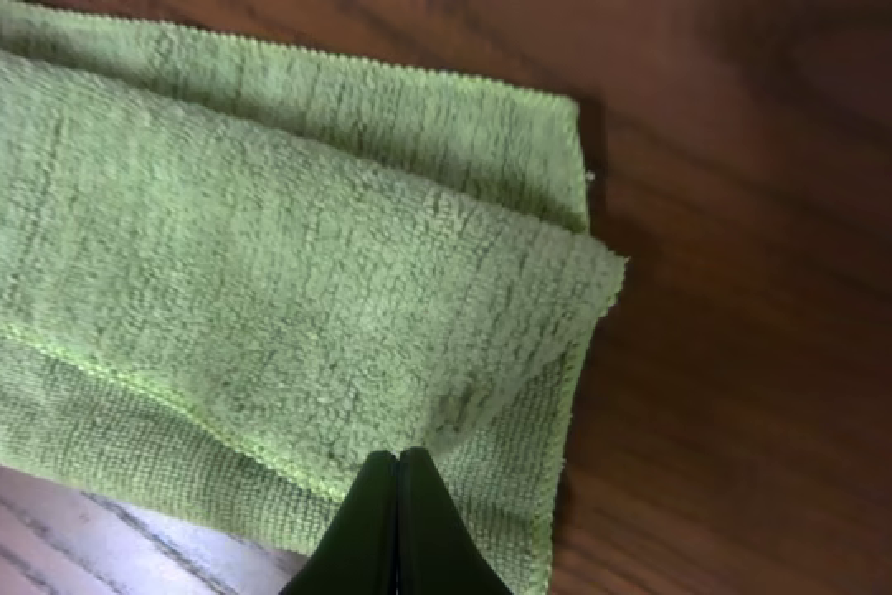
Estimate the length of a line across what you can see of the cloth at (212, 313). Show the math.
Real size ≈ 12.8 cm
Edge pixels: (176, 515), (262, 44)
Size in pixels = √((262 − 176)² + (515 − 44)²) = 479 px
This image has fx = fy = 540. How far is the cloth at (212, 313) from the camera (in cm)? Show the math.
Depth = focal length × real size ÷ size in pixels = 540 × 12.8 ÷ 479 = 14.4 cm
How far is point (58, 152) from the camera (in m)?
0.15
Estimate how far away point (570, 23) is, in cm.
14.0
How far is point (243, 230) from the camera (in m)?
0.14
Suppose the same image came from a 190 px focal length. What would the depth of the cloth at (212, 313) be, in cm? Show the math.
Depth = focal length × real size ÷ size in pixels = 190 × 12.8 ÷ 479 = 5.1 cm
